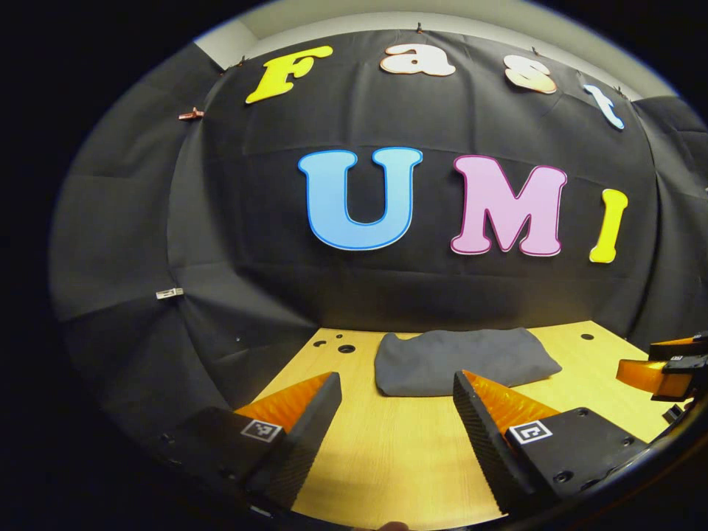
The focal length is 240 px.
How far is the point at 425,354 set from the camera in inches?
22.17

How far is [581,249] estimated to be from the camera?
479 millimetres

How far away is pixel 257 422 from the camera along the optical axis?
0.07m

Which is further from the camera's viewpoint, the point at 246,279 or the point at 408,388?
the point at 246,279

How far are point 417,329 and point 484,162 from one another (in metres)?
0.59

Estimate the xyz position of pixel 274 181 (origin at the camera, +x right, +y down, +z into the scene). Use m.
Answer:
(-0.246, -0.281, 0.638)

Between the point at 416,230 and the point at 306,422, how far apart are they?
0.58 metres

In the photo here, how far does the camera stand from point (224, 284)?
0.73 m

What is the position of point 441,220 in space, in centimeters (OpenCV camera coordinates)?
(22.4, -13.5, 57.4)

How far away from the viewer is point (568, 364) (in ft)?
1.28

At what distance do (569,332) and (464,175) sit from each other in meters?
0.72

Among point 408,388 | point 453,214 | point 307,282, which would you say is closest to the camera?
point 408,388

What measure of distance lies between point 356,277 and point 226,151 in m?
0.67

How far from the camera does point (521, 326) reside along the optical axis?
60.8cm

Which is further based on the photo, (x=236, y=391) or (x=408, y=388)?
(x=236, y=391)

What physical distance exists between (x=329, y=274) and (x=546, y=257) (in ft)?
2.17

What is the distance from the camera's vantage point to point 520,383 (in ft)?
1.25

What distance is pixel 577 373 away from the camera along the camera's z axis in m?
0.34

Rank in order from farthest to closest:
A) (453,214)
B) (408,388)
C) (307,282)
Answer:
(307,282), (453,214), (408,388)

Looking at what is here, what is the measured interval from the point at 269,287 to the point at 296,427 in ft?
2.38

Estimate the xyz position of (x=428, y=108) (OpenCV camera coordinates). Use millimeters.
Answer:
(171, -483, 475)

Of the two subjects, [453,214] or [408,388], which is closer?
[408,388]

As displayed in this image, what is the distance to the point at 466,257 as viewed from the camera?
1.925ft
